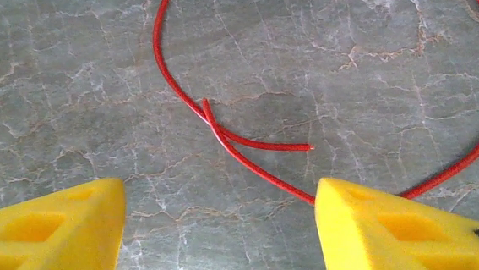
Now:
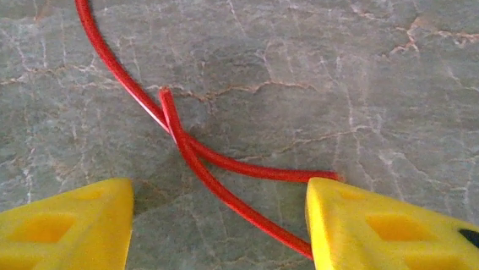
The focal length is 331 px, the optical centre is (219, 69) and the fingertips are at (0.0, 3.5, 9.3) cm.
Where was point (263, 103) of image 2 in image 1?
[262, 105]
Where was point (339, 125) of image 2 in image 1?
[310, 115]
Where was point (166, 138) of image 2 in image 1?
[207, 128]
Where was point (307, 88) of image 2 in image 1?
[288, 94]
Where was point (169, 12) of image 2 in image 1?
[205, 56]
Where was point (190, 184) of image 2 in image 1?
[223, 155]
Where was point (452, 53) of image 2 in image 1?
[380, 66]
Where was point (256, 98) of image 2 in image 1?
[258, 102]
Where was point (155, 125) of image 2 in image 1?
[201, 121]
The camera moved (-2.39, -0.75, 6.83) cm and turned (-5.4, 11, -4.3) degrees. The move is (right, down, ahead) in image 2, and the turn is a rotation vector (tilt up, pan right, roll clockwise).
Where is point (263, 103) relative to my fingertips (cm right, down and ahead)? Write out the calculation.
Same point in image 1: (262, 105)
Lens distortion: small
Corrected for the turn = (262, 105) rotated by (5.4, -11, 4.3) degrees = (197, 74)
Disparity in x = 197 - 263 = -66 px
Pixels from centre = 197 - 219 = -22 px
Depth = (focal length * move right - pixels from centre * move ahead) / disparity = (331 * (-2.39) - (-22) * 6.83) / (-66) = (-791.09 - (-150.26)) / (-66) = -640.83 / (-66) = 9.7 cm
Right of the camera = (x - centre x) * depth / focal length = (263 - 219) * 9.7 / 331 = 1.3 cm
Down from the camera = (y - centre y) * depth / focal length = (103 - 69) * 9.7 / 331 = 1.0 cm
From the fingertips = (right, down, depth) - fingertips = (1.3, 1.0, 9.7) - (0.0, 3.5, 9.3) = (1.3, -2.5, 0.4) cm
Between the fingers? no
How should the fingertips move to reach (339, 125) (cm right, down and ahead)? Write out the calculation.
Same point in image 1: (310, 115)
Lens distortion: small
Corrected for the turn = (310, 115) rotated by (5.4, -11, 4.3) degrees = (241, 87)
Disparity in x = 241 - 339 = -98 px
Pixels from centre = 241 - 219 = 22 px
Depth = (focal length * move right - pixels from centre * move ahead) / disparity = (331 * (-2.39) - 22 * 6.83) / (-98) = (-791.09 - 150.26) / (-98) = -941.35 / (-98) = 9.6 cm
Right of the camera = (x - centre x) * depth / focal length = (339 - 219) * 9.6 / 331 = 3.5 cm
Down from the camera = (y - centre y) * depth / focal length = (125 - 69) * 9.6 / 331 = 1.6 cm
From the fingertips = (right, down, depth) - fingertips = (3.5, 1.6, 9.6) - (0.0, 3.5, 9.3) = (3.5, -1.9, 0.3) cm
Between the fingers? maybe
